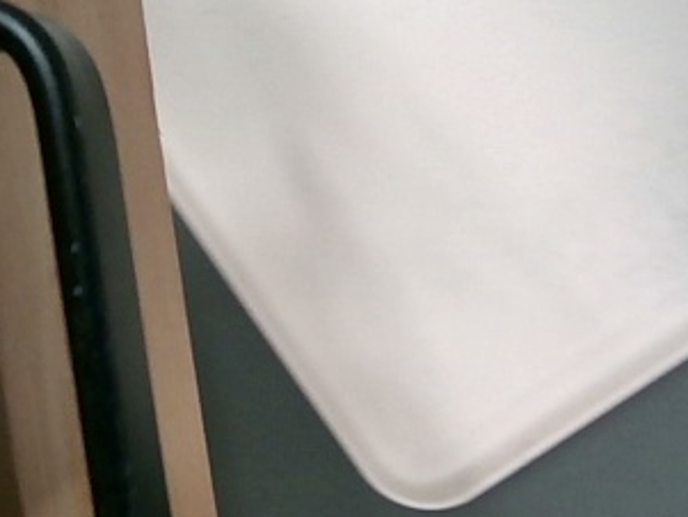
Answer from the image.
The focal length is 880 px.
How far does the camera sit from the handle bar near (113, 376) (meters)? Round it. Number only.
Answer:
0.13
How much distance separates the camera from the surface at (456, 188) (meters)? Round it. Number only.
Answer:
0.39
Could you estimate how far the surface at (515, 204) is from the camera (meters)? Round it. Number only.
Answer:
0.38
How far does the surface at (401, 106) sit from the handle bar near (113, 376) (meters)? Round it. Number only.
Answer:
0.28
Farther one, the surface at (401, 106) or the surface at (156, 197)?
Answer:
surface at (401, 106)
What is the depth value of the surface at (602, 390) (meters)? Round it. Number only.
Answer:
0.38
